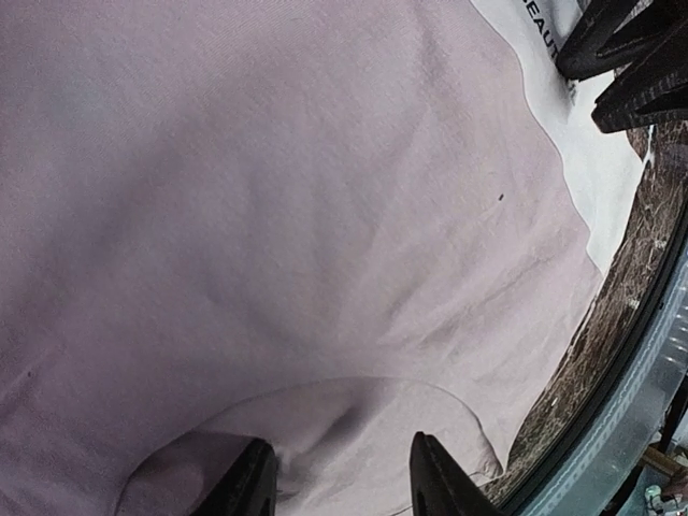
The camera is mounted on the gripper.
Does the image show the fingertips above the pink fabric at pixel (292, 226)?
no

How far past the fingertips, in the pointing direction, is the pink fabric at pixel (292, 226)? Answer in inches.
0.6 inches

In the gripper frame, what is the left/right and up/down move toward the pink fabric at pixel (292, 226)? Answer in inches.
0.5 inches left and 2.4 inches up

